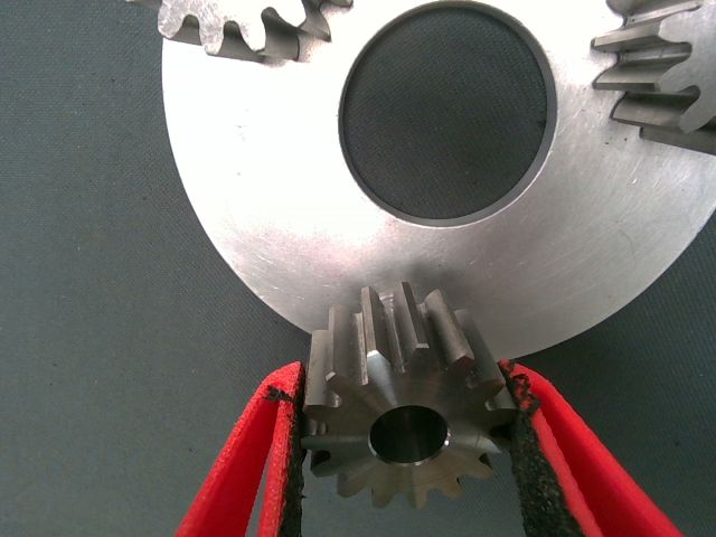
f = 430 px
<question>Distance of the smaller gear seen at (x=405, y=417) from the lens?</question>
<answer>87 millimetres.</answer>
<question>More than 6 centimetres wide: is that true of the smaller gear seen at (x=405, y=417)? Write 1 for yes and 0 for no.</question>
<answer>0</answer>
